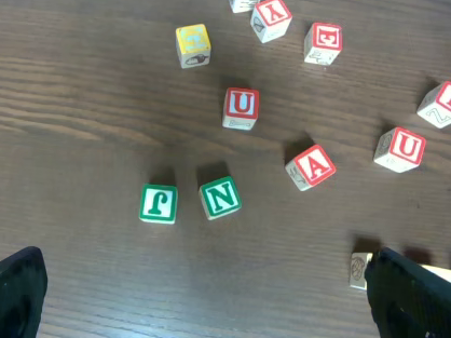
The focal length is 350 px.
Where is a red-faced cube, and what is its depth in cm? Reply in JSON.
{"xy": [310, 169], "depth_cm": 31.6}
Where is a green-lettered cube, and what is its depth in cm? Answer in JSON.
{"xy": [159, 198], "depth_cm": 30.2}
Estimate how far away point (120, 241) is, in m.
0.319
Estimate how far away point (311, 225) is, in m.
0.331
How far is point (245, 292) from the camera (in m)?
0.311
